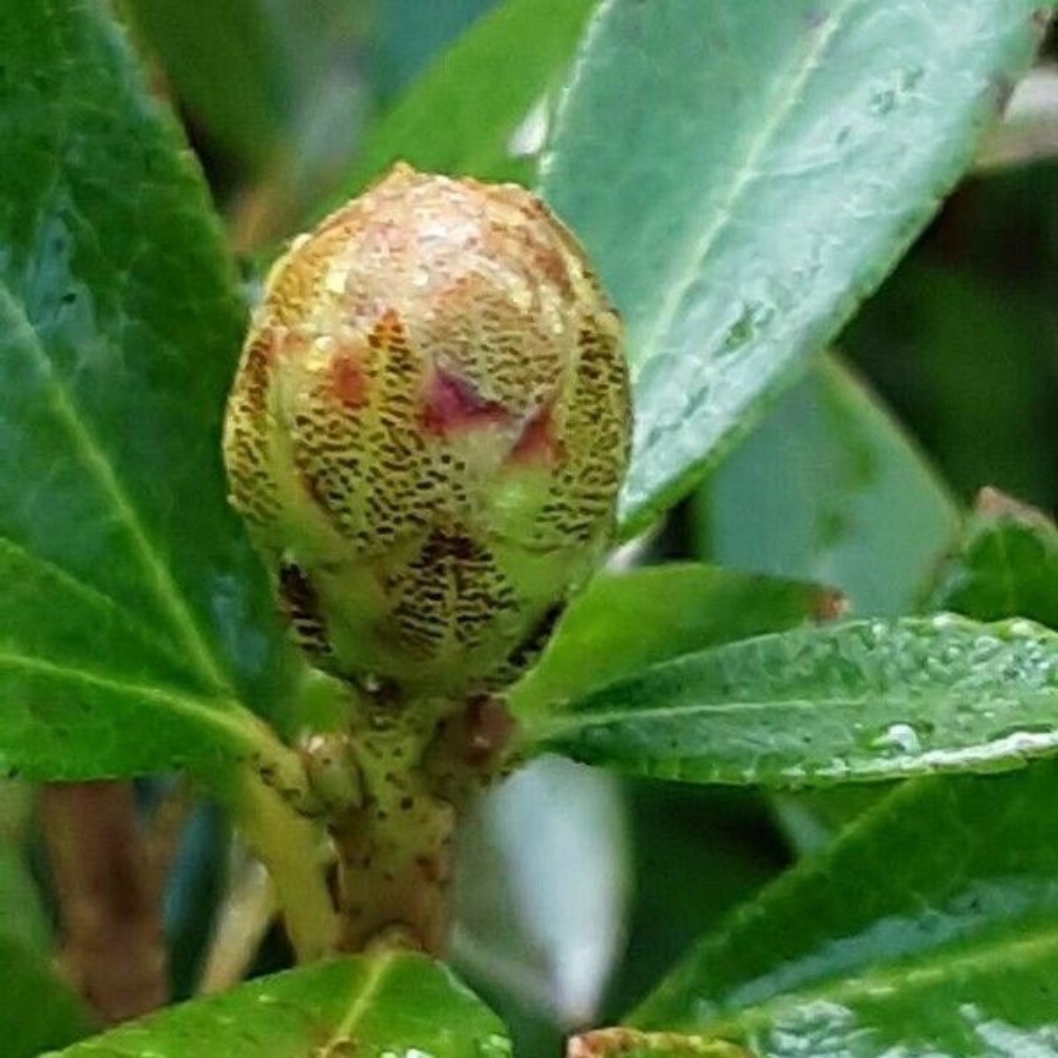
The z-distance from the camera to the green leaf seen at (320, 1018) is 111 millimetres.
The z-distance from the camera to the brown speckled stem seen at (411, 822) is 116 millimetres.
The z-distance from the camera to the spot at (690, 156) is 139 millimetres.
The z-distance from the camera to the spot at (409, 570) is 106 millimetres.
The z-distance from the camera to the spot at (533, 579) is 108 millimetres.
The z-distance from the camera to the spot at (603, 108) is 138 millimetres.
